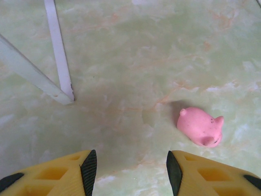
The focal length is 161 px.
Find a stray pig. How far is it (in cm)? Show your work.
Pixel: (200, 127)
Edge pixels: (178, 119), (222, 134)
Span in the image = sqrt((222 - 178)^2 + (134 - 119)^2) = 46 px
True span: about 4.3 cm
Distance = focal length * true span / span in the image = 161 * 4.3 / 46 = 15.0 cm
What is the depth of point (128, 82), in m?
0.182
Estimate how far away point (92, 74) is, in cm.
18.3
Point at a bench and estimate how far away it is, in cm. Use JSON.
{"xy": [59, 51], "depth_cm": 18.7}
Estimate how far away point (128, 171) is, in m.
0.158
